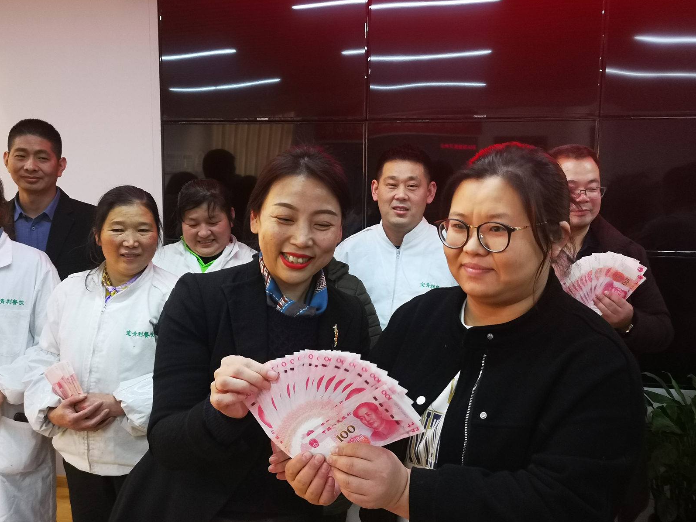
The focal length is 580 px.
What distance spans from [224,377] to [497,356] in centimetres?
52

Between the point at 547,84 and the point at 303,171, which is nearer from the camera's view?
the point at 303,171

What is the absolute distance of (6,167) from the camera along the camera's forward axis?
3243 mm

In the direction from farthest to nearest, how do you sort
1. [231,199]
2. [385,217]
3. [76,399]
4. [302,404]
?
[231,199], [385,217], [76,399], [302,404]

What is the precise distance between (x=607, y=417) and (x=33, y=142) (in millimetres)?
2805

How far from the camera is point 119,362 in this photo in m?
2.08

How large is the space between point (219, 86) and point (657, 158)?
235cm

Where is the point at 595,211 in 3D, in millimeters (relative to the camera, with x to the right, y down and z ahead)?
(995, -199, 2347)

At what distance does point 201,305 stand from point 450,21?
2.34 m

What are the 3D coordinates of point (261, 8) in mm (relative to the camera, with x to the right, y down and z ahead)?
(-477, -1391, 3190)

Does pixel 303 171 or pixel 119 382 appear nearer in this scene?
pixel 303 171

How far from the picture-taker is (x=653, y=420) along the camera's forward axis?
8.70 feet

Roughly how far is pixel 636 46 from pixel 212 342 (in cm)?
266

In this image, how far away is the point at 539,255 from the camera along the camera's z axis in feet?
3.60

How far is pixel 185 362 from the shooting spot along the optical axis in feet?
4.14

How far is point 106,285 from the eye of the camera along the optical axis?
2.17 meters

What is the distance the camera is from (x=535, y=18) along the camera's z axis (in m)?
2.95

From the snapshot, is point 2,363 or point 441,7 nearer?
point 2,363

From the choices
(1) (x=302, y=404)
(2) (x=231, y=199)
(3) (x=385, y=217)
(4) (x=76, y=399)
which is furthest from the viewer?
(2) (x=231, y=199)

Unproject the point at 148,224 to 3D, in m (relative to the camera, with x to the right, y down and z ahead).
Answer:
(-0.74, -0.14, 2.14)

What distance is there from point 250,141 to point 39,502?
2.05 metres

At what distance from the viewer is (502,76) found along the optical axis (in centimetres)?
301

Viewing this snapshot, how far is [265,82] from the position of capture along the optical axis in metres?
3.24
